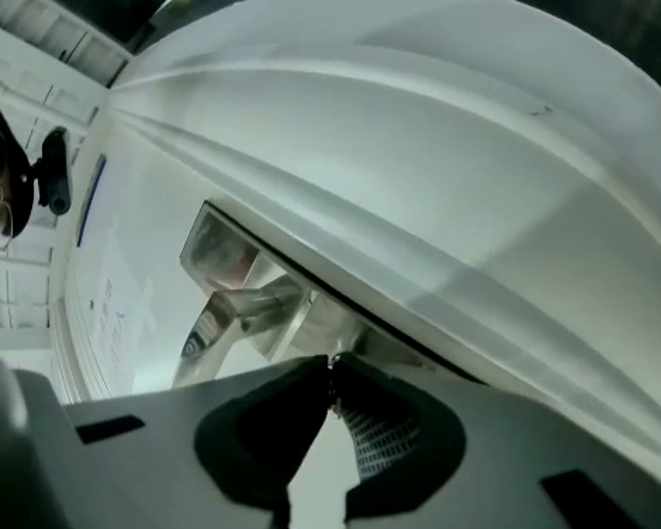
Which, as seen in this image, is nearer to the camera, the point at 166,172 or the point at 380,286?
the point at 380,286

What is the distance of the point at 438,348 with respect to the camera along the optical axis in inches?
4.26

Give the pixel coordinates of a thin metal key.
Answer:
(332, 377)

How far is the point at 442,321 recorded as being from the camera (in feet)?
0.297

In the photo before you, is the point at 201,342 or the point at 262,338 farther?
the point at 262,338

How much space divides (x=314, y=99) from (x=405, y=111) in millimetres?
53

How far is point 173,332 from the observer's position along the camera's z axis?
203 mm

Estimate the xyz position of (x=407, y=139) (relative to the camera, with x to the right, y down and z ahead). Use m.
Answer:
(0.035, -0.056, 0.084)

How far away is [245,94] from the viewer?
0.408 feet

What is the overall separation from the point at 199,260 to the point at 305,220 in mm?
132

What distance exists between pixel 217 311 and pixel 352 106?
0.412 feet

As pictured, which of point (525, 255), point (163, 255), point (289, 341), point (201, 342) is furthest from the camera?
point (163, 255)

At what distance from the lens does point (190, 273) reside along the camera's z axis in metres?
0.191

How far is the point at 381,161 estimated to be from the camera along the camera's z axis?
91mm

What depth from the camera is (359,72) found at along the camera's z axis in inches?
3.41

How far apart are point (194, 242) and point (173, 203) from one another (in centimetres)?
8.0

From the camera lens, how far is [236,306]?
4.13 inches

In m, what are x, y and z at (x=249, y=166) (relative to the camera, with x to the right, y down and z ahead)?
(-0.055, -0.066, 0.131)
